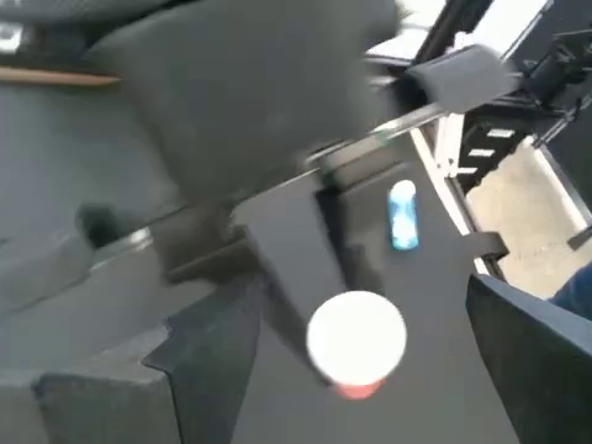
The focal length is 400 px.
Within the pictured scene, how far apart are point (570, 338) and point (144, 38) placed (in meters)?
0.088

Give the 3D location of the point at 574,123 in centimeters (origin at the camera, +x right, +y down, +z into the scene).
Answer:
(145.4, -51.4, 196.2)

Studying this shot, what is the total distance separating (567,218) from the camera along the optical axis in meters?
1.877

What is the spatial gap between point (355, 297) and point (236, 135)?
0.069 meters

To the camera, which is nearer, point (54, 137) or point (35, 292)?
point (35, 292)

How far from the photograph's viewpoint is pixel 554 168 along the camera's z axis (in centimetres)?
206.8

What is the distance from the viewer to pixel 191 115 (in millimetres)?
74

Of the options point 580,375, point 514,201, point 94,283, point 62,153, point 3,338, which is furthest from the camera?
point 514,201

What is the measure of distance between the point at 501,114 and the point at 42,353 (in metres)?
0.573

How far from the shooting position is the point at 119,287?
279mm

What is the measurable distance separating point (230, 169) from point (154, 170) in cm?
28.2

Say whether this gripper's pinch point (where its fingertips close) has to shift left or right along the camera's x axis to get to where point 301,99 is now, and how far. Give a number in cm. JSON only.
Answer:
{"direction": "left", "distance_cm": 1.8}

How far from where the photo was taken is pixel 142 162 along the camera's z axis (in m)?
0.340

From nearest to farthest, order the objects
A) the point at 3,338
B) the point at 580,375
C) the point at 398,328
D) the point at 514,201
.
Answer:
the point at 580,375 → the point at 398,328 → the point at 3,338 → the point at 514,201

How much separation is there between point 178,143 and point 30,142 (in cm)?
30.9

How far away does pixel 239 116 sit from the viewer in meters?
0.076

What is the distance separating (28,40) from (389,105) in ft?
1.091

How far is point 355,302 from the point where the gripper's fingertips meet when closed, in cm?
1.6

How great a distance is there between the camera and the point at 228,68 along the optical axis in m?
0.073

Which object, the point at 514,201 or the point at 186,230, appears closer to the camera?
the point at 186,230

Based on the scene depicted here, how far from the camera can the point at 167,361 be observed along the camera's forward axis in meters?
0.064

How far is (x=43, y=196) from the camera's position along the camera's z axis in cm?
30.1

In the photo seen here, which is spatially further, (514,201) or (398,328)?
(514,201)

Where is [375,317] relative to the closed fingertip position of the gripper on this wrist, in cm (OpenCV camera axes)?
(0.5, 0.9, 1.1)

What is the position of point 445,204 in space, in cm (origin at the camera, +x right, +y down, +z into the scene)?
(16.1, -1.9, 41.7)

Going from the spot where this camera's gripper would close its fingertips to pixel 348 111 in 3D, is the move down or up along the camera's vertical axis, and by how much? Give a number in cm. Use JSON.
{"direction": "up", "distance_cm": 4.2}

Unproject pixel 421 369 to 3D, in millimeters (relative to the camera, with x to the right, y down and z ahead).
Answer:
(99, 116, 305)
